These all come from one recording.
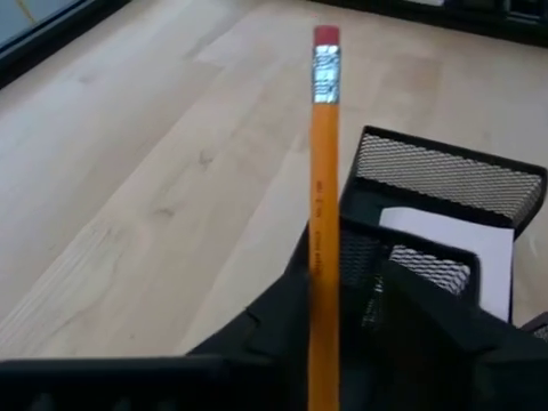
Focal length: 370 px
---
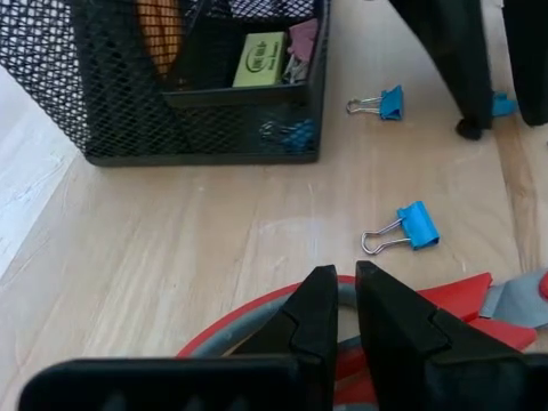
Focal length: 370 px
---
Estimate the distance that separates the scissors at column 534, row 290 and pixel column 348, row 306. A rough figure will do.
0.06 meters

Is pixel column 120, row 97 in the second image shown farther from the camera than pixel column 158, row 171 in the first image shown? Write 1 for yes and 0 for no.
0

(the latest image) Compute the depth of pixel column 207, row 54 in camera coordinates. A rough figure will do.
0.19 meters

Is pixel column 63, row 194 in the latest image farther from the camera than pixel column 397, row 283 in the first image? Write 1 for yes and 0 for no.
1

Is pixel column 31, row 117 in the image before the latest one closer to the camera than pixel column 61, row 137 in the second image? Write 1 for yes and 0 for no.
0

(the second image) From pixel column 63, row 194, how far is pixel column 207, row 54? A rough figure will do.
0.09 meters

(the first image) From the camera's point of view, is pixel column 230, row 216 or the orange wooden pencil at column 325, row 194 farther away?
Pixel column 230, row 216

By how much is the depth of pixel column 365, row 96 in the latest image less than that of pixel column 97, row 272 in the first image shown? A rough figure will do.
0.04 meters

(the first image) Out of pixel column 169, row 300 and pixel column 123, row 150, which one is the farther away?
Pixel column 123, row 150

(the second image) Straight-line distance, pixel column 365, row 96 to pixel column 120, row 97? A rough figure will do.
0.11 meters

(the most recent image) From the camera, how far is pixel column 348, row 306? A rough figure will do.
0.11 meters

